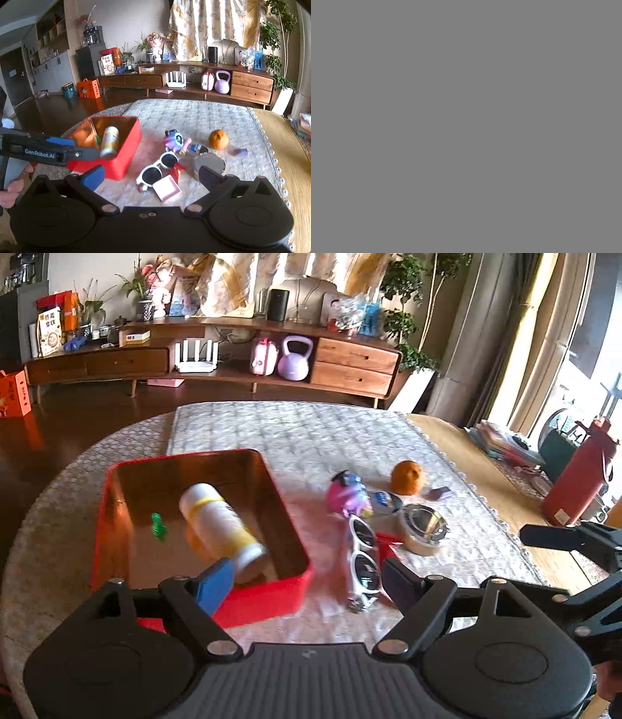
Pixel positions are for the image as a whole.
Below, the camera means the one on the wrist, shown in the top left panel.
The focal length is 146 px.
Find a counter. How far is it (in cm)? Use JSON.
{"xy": [194, 115], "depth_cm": 51.5}
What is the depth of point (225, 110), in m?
0.522
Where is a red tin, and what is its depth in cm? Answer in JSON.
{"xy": [128, 144], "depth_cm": 33.4}
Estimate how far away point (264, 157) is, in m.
0.303
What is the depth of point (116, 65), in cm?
215.0
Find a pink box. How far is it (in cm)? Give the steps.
Location: (167, 187)
Edges: (156, 194), (176, 182)
Size in pixels = sqrt((176 - 156)**2 + (194 - 182)**2) = 23 px
Physical size ~ 4.4 cm
Depth = focal length * physical size / size in pixels = 146 * 4.4 / 23 = 27.9 cm
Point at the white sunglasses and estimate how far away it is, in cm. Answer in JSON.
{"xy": [157, 169], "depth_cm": 30.1}
